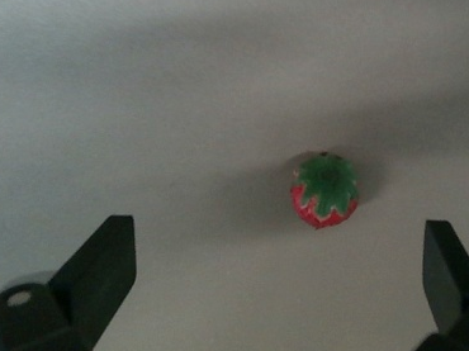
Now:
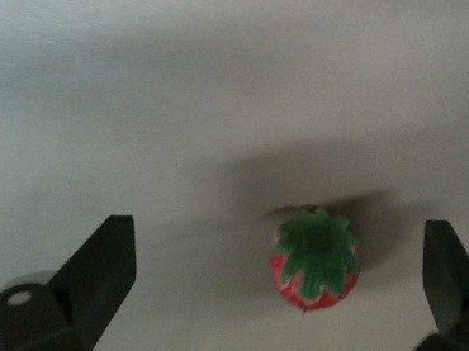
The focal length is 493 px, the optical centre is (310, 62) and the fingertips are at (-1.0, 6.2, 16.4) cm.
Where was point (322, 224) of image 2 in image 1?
[332, 164]
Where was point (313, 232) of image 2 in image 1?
[325, 169]
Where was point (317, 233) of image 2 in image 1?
[328, 170]
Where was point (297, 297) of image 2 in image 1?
[313, 215]
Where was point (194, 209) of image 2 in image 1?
[210, 161]
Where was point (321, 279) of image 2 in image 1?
[331, 201]
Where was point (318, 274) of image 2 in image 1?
[330, 198]
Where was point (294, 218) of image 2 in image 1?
[311, 159]
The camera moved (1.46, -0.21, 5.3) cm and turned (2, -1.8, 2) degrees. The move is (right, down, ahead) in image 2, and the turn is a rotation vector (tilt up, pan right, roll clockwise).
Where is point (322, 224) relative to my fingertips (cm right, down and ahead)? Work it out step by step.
Same point in image 1: (332, 164)
Lens distortion: small
With the camera's turn undone = (332, 164) rotated by (-2, 1.8, -2) degrees = (352, 181)
Disparity in y = 181 − 224 = -43 px
Pixels from centre = 181 − 62 = 119 px
Depth = (focal length × move down − pixels from centre × move ahead) / disparity = (493 × (-0.21) − 119 × 5.3) / (-43) = (-103.53 − 630.7) / (-43) = -734.23 / (-43) = 17.1 cm
Right of the camera = (x − centre x) × depth / focal length = (322 − 310) × 17.1 / 493 = 0.4 cm
Down from the camera = (y − centre y) × depth / focal length = (224 − 62) × 17.1 / 493 = 5.6 cm
Offset = (right, down, depth) − fingertips = (0.4, 5.6, 17.1) − (-1.0, 6.2, 16.4) = (1.4, -0.6, 0.7) cm
Would the fingertips close on that exact spot? maybe
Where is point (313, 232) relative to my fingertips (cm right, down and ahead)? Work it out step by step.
Same point in image 1: (325, 169)
Lens distortion: small
With the camera's turn undone = (325, 169) rotated by (-2, 1.8, -2) degrees = (345, 186)
Disparity in y = 186 − 232 = -46 px
Pixels from centre = 186 − 62 = 124 px
Depth = (focal length × move down − pixels from centre × move ahead) / disparity = (493 × (-0.21) − 124 × 5.3) / (-46) = (-103.53 − 657.2) / (-46) = -760.73 / (-46) = 16.5 cm
Right of the camera = (x − centre x) × depth / focal length = (313 − 310) × 16.5 / 493 = 0.1 cm
Down from the camera = (y − centre y) × depth / focal length = (232 − 62) × 16.5 / 493 = 5.7 cm
Offset = (right, down, depth) − fingertips = (0.1, 5.7, 16.5) − (-1.0, 6.2, 16.4) = (1.1, -0.5, 0.1) cm
Would the fingertips close on that exact spot? yes
